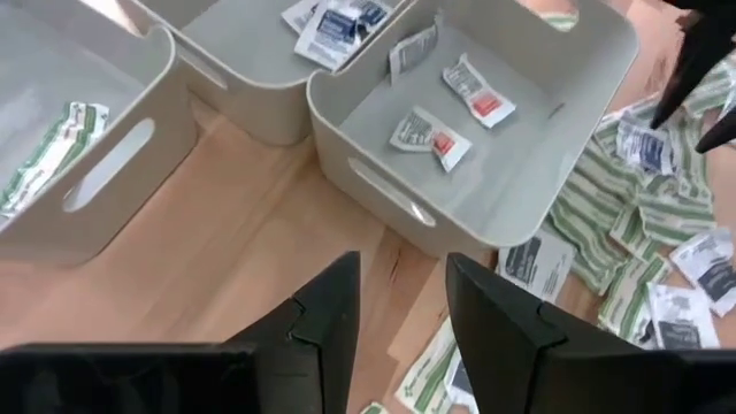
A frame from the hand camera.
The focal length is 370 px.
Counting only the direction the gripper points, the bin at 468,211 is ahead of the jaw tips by 15.3cm.
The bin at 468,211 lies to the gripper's right.
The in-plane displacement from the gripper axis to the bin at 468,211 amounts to 5.9cm to the right and 3.6cm down.
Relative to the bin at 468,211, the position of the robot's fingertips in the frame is lower.
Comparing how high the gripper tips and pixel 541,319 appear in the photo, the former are higher.
